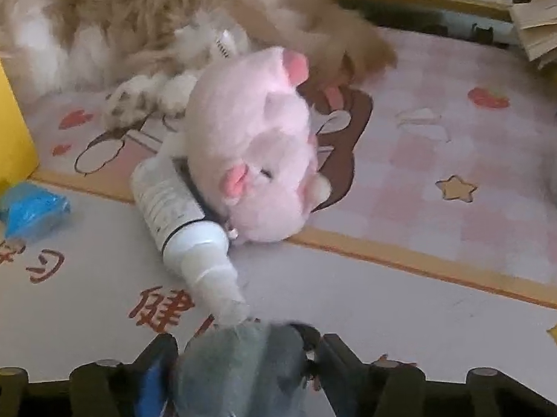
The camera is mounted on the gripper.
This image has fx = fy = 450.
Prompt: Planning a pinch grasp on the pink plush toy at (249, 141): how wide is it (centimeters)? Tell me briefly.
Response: The real width of the pink plush toy at (249, 141) is roughly 6.8 centimeters.

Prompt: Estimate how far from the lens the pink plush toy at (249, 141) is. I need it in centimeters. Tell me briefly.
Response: The pink plush toy at (249, 141) is at a depth of 21.9 centimeters.

